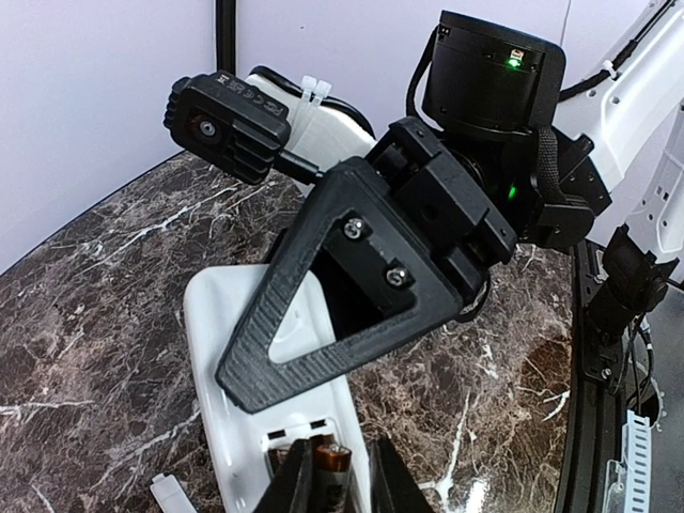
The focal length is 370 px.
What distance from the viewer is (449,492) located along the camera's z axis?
0.254 metres

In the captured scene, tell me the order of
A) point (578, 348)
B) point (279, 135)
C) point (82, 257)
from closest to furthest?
point (279, 135), point (578, 348), point (82, 257)

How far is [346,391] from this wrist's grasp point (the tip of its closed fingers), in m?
0.023

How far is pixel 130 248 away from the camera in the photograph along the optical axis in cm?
43.6

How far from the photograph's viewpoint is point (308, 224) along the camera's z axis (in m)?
0.113

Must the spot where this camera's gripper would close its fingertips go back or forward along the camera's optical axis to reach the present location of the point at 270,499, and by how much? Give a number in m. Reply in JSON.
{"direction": "back", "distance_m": 0.031}

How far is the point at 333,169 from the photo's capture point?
4.75 inches

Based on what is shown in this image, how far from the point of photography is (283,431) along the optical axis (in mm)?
96

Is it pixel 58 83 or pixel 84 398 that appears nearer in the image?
pixel 84 398

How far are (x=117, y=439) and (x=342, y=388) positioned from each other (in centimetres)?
26.9

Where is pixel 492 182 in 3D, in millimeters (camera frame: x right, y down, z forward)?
(90, -43, 191)

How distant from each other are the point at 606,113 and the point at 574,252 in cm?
41.6

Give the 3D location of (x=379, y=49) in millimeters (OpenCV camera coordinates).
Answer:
(80, -352, 550)

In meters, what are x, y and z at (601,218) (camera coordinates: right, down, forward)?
(0.473, -0.069, 0.525)

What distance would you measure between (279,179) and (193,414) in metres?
0.401

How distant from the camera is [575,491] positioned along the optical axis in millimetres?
244

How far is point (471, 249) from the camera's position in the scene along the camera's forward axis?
0.413ft

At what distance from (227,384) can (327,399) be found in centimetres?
3.2

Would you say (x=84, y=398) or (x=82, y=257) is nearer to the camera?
(x=84, y=398)

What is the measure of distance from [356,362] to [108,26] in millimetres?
612

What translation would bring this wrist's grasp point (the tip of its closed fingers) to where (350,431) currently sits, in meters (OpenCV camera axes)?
(0.003, 0.000, 0.013)

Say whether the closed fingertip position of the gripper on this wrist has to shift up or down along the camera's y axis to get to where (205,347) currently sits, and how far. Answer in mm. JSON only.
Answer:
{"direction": "up", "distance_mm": 28}

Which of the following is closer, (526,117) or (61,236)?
(526,117)

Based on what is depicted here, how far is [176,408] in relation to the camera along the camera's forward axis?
291 mm

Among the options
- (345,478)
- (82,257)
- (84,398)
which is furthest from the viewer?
(82,257)

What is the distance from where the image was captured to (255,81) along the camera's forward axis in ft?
0.467

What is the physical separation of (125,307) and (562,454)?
1.598 ft
